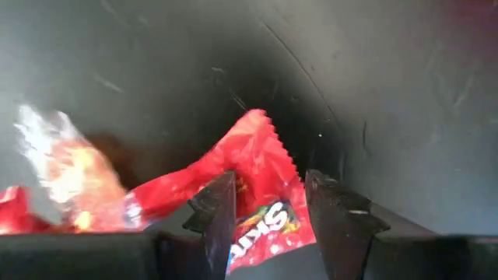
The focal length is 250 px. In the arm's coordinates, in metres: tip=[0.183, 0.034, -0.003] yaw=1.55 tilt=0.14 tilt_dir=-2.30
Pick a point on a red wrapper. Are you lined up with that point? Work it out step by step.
Red wrapper: pixel (261, 183)
Where the gripper would land: (272, 181)
Gap right in the image ≈ -0.004 m
Gap up in the image ≈ 0.003 m
Image right, in the arm's axes = (cos(yaw), sin(yaw)) = (cos(1.55), sin(1.55)) = (0.021, 1.000)
Image up, in the arm's axes = (-sin(yaw), cos(yaw)) = (-1.000, 0.021)
Move = gap right × image right + gap up × image up = -0.004 × (0.021, 1.000) + 0.003 × (-1.000, 0.021) = (-0.003, -0.004) m
New position = tip + move = (0.183, 0.034) + (-0.003, -0.004) = (0.180, 0.030) m
Length of the move = √((-0.003)² + (-0.004)²) = 0.005 m
Lined up (within 0.02 m)? 0.005 < 0.02, so yes
